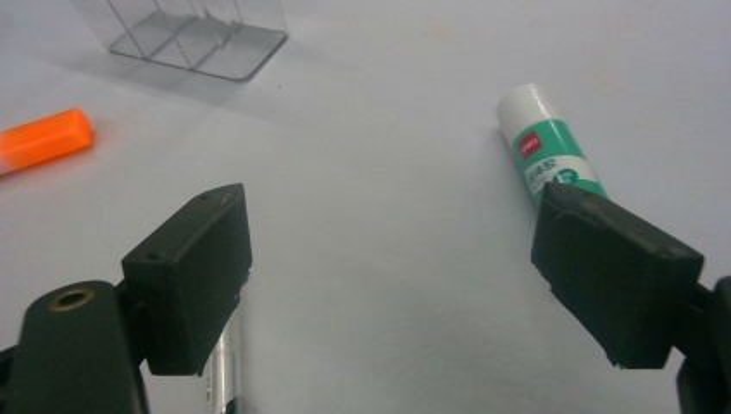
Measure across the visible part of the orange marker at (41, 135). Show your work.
Real size ≈ 2.3 cm
Opposite edges: (36, 120), (49, 160)
Size in the image = √((49 - 36)² + (160 - 120)²) = 42 px
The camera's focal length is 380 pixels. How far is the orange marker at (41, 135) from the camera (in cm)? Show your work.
Distance from the camera = focal length × real size / size in the image = 380 × 2.3 / 42 = 20.8 cm
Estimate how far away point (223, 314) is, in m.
0.081
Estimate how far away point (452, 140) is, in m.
0.196
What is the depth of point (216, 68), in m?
0.236
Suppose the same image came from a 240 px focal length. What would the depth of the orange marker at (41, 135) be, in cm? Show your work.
Distance from the camera = focal length × real size / size in the image = 240 × 2.3 / 42 = 13.1 cm
